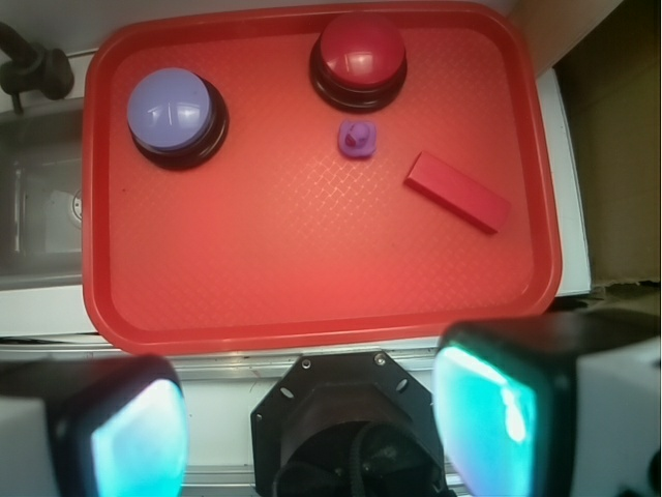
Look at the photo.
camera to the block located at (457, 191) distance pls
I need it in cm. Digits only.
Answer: 29.3
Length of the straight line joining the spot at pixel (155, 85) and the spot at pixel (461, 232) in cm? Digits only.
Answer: 28.9
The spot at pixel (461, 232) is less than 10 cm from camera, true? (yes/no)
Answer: no
